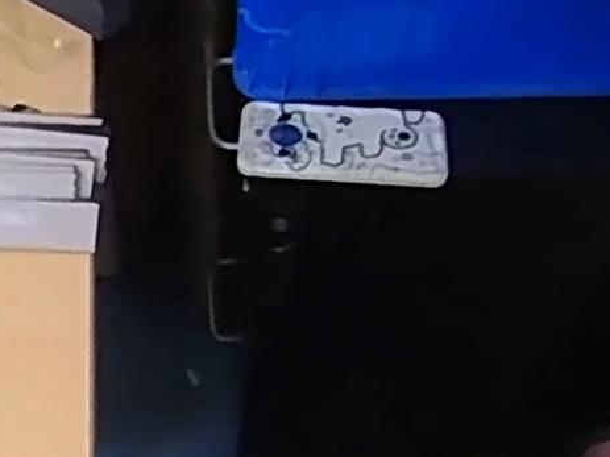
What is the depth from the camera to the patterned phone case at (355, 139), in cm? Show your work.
Edge pixels: (237, 141), (448, 154)
Actual span parallel to the image plane ~ 17.3 cm
Span in the image = sqrt((448 - 237)**2 + (154 - 141)**2) = 211 px
Focal length ~ 920 px
Distance = focal length * actual span / span in the image = 920 * 17.3 / 211 = 75.4 cm
